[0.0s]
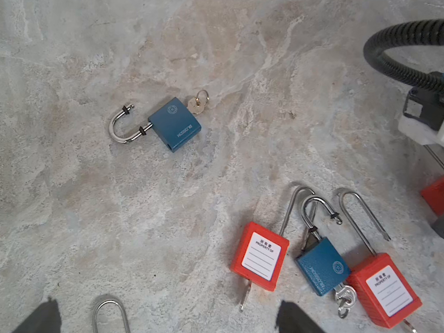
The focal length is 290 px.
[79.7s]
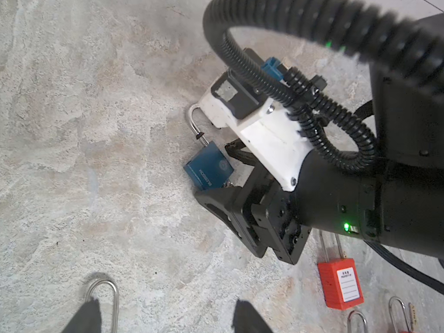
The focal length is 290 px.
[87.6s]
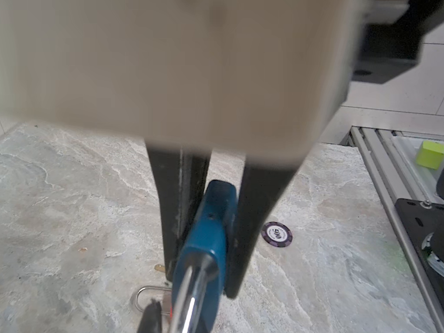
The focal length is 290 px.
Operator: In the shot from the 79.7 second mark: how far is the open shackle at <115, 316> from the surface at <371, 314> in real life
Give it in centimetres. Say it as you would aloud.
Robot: Thirty-two centimetres.
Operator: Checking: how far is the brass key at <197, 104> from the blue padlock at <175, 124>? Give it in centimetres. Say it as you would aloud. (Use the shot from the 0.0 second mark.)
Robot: Four centimetres.
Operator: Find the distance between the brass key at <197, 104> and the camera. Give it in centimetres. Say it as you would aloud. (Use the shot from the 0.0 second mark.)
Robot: Thirty-two centimetres.
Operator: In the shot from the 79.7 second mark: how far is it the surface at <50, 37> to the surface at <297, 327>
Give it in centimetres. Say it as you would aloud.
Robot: Thirty-eight centimetres.
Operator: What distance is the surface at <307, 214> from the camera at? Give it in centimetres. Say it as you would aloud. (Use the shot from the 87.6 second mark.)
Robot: Forty-seven centimetres.
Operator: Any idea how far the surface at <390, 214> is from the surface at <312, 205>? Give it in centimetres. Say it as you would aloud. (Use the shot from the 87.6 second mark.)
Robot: Eleven centimetres.
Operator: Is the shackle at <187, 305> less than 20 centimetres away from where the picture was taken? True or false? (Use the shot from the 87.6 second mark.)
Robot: True.
